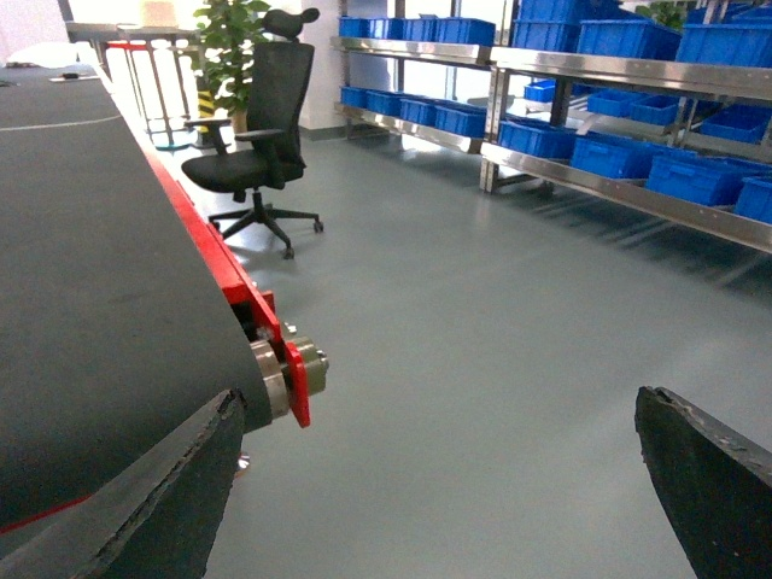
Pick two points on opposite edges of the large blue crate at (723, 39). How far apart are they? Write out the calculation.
Physical size ≈ 15.6 cm
Opposite edges: (723, 24), (723, 64)
Size in pixels = 64 - 24 = 40 px
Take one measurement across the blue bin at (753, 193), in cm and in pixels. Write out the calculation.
Physical size ≈ 16.5 cm
Opposite edges: (753, 177), (753, 218)
Size in pixels = 218 - 177 = 41 px
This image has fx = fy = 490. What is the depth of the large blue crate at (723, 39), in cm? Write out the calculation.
Distance from the camera = focal length · physical size / size in pixels = 490 · 15.6 / 40 = 191.1 cm
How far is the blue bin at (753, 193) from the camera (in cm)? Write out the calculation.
Distance from the camera = focal length · physical size / size in pixels = 490 · 16.5 / 41 = 197.2 cm
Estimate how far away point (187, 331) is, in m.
0.505
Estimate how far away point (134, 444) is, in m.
0.414
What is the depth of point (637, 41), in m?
2.152
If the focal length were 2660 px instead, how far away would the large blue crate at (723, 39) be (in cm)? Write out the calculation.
Distance from the camera = focal length · physical size / size in pixels = 2660 · 15.6 / 40 = 1037.4 cm
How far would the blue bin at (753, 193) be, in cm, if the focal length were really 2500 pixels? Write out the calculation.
Distance from the camera = focal length · physical size / size in pixels = 2500 · 16.5 / 41 = 1006.1 cm
